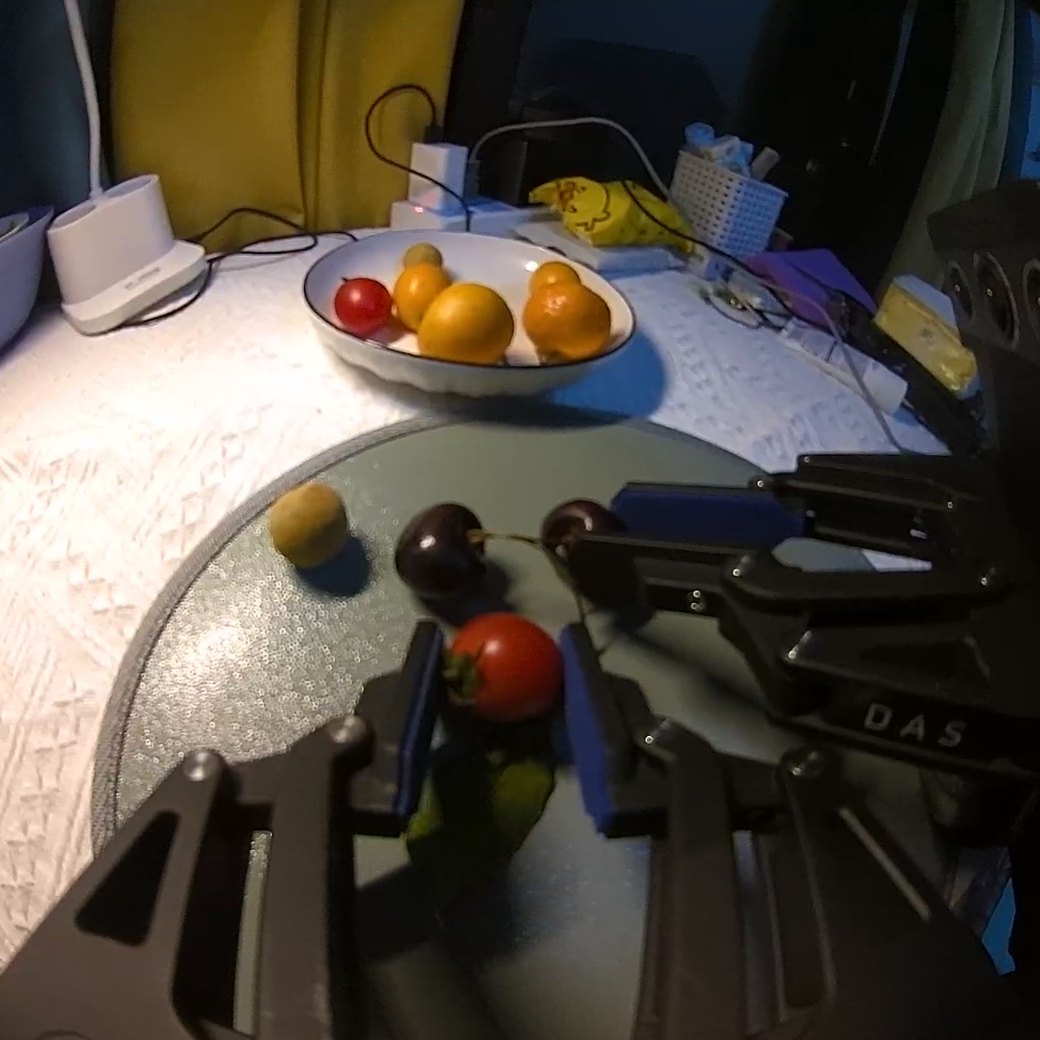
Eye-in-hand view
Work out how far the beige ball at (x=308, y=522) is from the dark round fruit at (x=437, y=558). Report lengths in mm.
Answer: I get 38 mm.
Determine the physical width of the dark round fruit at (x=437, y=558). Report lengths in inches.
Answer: 1.0 in or so.
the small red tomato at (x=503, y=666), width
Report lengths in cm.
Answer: Something like 2.6 cm.
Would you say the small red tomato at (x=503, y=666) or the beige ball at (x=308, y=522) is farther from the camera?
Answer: The beige ball is deeper.
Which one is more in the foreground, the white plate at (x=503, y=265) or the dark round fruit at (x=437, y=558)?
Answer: Pretty sure it's the dark round fruit.
